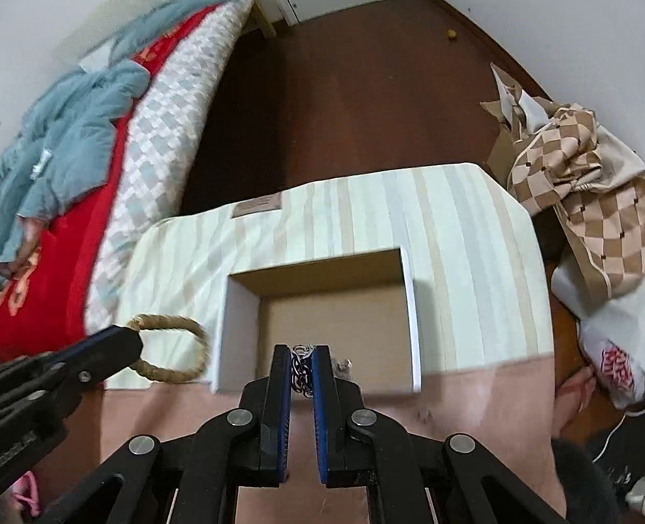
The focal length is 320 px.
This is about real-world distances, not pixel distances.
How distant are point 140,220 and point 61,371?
20.27 inches

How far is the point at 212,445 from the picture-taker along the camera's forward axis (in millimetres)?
65

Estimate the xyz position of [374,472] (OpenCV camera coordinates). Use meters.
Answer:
(0.013, 0.049, 0.063)

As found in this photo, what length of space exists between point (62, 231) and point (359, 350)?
0.696 metres

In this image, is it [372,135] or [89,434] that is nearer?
[89,434]

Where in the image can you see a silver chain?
(301, 370)

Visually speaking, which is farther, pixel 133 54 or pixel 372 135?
pixel 133 54

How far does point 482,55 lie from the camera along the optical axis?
1085 mm

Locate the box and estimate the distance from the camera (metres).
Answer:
(318,278), 0.323 metres

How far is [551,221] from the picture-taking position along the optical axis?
56.9cm

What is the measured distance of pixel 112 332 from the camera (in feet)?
0.428

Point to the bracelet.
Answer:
(171,348)

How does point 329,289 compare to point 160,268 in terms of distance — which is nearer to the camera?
point 329,289

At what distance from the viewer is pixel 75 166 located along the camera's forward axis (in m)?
0.553

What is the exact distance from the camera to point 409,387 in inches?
10.95

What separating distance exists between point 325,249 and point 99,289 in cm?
39.3

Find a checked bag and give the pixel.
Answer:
[603, 211]

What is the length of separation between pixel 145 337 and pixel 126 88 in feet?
2.370

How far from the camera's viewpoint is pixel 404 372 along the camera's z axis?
0.938ft

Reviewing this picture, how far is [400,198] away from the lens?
1.206 ft

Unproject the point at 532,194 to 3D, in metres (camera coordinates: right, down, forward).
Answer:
(0.409, -0.132, 0.512)
